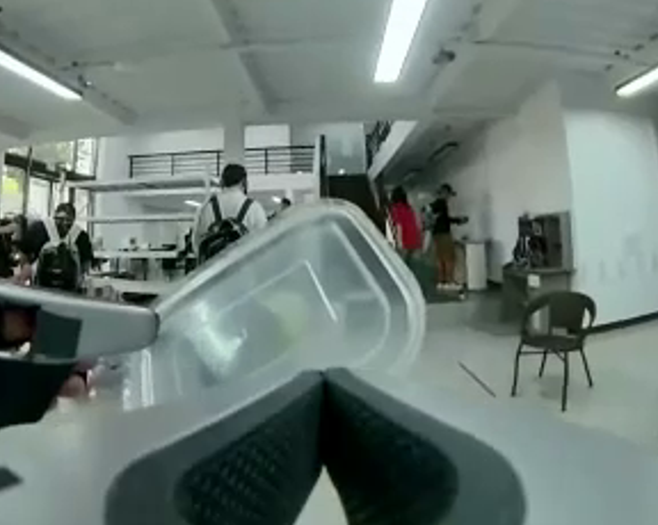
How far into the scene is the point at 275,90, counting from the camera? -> 356.5 cm
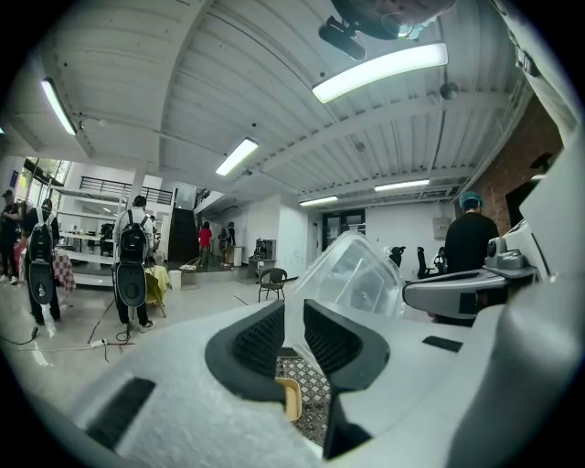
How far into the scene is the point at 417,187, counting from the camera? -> 291.0 cm
